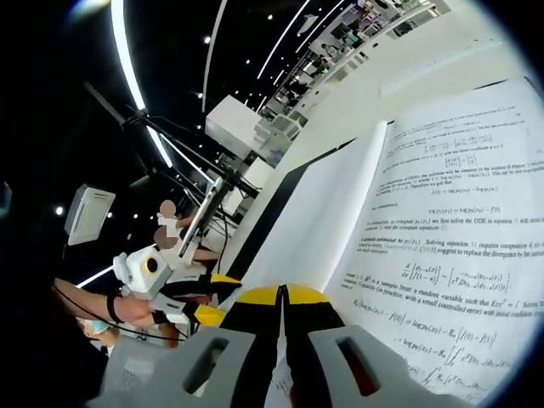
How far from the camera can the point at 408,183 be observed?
0.304 feet

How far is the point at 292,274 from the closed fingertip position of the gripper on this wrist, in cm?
3.1

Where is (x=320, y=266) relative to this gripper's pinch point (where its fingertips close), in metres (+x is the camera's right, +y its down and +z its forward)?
(0.027, -0.018, 0.002)

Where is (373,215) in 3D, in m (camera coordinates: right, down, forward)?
(0.063, 0.005, 0.109)

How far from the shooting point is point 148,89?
74.35 inches

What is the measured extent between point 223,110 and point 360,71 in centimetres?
448.5

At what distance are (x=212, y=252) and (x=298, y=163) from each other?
1.347 meters

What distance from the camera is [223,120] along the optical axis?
403.5 centimetres

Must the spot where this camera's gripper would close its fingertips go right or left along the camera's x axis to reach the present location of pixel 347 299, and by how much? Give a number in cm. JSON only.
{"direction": "right", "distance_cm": 3.5}

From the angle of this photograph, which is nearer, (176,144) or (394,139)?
(394,139)

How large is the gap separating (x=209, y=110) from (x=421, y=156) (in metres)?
5.164

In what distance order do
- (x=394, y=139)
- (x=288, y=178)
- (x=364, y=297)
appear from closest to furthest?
(x=364, y=297), (x=394, y=139), (x=288, y=178)

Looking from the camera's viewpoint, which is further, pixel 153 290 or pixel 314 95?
pixel 314 95

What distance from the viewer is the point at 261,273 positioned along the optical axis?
215 millimetres

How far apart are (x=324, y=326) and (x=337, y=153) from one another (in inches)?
8.94

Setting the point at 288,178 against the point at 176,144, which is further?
the point at 176,144

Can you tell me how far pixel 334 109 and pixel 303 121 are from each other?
2827mm

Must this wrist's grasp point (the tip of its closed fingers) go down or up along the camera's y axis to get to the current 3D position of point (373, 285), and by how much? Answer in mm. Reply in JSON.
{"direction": "up", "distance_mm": 21}

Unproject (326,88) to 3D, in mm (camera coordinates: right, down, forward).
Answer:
(658, -1646, 2024)

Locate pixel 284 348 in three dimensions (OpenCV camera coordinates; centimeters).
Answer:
(0.4, 9.9, 9.8)

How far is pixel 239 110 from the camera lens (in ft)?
13.699

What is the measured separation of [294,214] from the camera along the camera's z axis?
0.795 ft

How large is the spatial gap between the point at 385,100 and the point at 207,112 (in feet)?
16.483

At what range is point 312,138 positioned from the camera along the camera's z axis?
1.441ft

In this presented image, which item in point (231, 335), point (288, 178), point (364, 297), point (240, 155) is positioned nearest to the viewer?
point (231, 335)

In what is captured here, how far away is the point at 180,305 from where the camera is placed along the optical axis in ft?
0.634

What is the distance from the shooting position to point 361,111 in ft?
0.861
